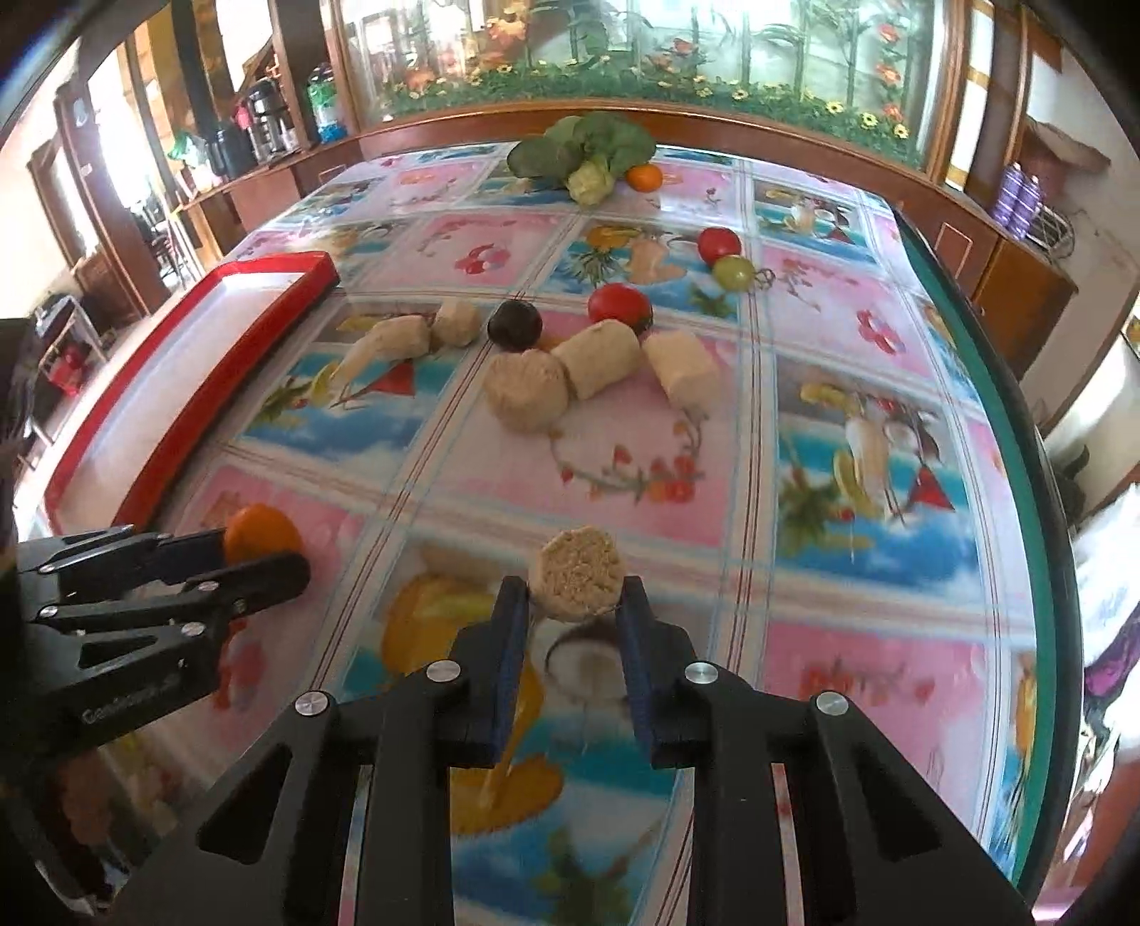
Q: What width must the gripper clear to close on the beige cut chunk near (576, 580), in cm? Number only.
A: 2.6
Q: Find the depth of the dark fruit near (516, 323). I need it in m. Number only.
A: 0.212
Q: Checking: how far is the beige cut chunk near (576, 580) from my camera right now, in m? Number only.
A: 0.114
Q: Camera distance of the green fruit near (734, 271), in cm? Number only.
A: 23.9
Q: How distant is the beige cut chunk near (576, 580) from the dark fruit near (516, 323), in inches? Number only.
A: 5.8
